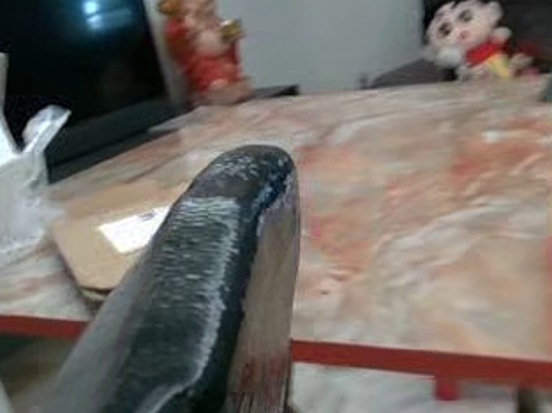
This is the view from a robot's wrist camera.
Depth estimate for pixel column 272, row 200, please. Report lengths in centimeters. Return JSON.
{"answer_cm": 7.8}
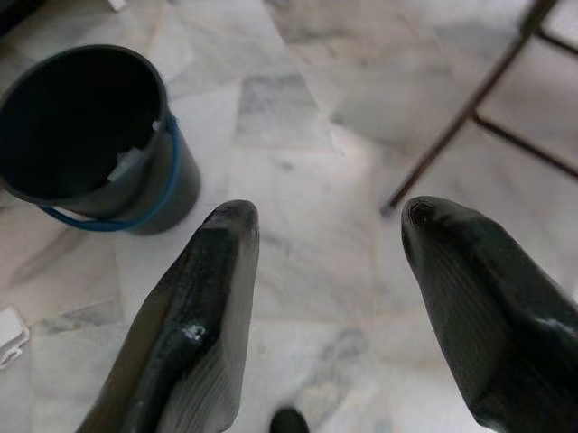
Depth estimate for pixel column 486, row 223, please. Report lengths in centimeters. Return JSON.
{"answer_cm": 7.1}
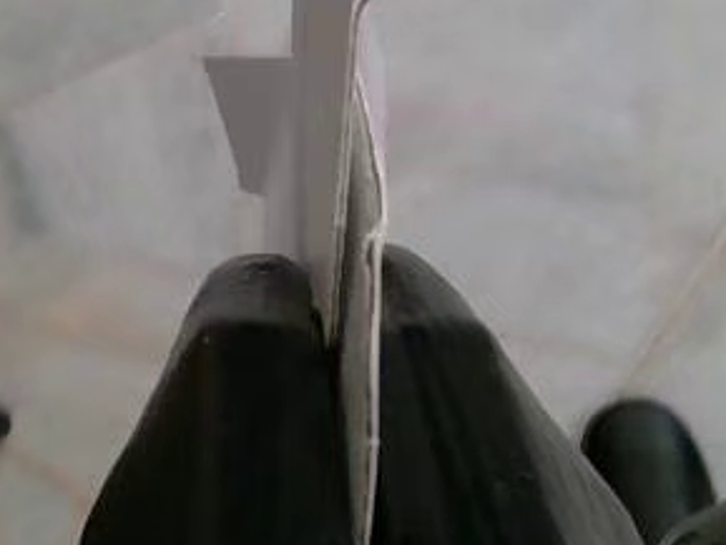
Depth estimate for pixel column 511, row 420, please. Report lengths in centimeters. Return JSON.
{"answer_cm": 6.8}
